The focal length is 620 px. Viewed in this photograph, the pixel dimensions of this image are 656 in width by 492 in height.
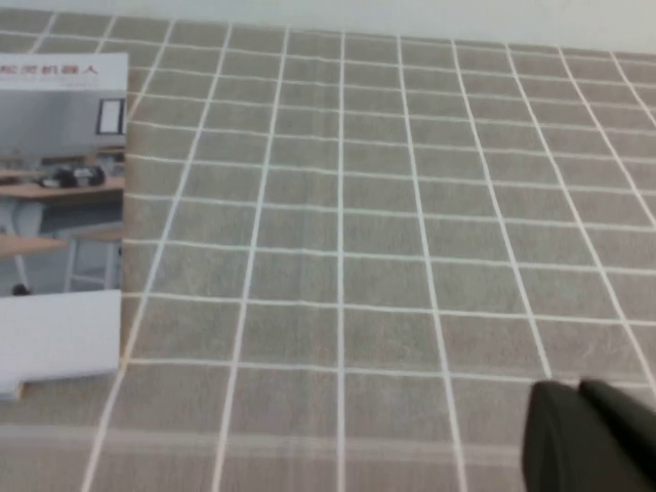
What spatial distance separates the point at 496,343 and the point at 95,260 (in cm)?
20.5

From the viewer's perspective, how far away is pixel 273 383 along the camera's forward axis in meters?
0.28

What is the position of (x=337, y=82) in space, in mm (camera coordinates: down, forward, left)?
(-141, 496, -9)

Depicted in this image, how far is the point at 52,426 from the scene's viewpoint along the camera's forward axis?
0.26m

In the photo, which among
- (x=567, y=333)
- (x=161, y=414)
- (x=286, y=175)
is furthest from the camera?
(x=286, y=175)

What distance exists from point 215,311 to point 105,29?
32.9cm

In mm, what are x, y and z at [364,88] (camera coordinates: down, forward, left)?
(-135, 493, -30)

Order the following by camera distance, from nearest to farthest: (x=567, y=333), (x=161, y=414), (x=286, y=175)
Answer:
(x=161, y=414), (x=567, y=333), (x=286, y=175)

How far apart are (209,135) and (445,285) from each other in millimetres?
194

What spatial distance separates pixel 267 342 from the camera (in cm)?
29.8

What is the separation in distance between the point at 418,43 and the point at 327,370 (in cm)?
37.3

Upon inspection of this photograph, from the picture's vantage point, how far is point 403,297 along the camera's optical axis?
1.080ft

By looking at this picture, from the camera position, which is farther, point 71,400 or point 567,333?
point 567,333

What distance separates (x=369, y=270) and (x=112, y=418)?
0.15 meters

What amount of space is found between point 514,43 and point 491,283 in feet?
1.06

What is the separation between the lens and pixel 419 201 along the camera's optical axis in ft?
1.29

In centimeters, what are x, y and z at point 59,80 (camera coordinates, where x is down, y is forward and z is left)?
(-12.3, 43.2, 18.3)

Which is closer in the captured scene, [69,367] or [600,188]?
[69,367]

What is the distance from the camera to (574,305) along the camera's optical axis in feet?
1.11

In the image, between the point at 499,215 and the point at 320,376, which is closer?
the point at 320,376

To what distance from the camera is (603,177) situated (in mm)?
430

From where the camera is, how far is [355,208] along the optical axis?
15.01 inches

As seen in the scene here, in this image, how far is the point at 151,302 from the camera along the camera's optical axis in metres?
0.31
